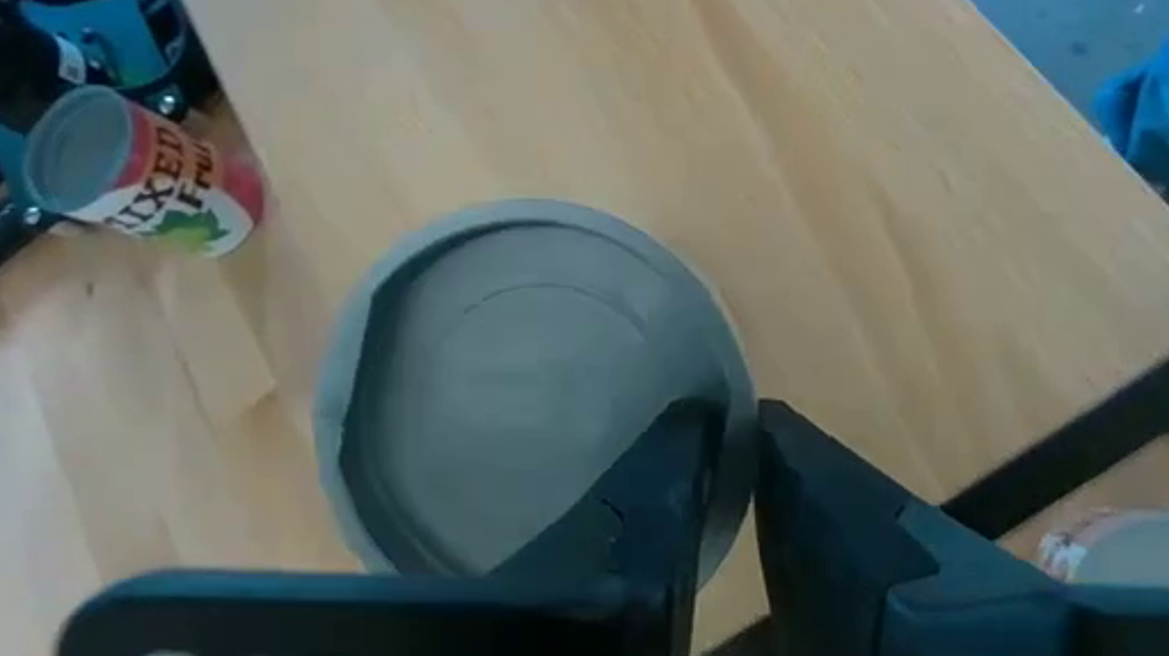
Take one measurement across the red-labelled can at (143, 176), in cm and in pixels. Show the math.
Real span ≈ 6.1 cm
Edge pixels: (130, 233), (159, 116)
Apparent span = √((159 - 130)² + (233 - 116)²) = 121 px
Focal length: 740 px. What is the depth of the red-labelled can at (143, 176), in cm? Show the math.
Distance = focal length × real span / apparent span = 740 × 6.1 / 121 = 37.3 cm
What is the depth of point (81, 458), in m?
0.418
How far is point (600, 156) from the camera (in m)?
0.210
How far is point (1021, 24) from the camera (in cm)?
114.7
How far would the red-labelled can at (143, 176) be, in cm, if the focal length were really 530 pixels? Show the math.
Distance = focal length × real span / apparent span = 530 × 6.1 / 121 = 26.7 cm
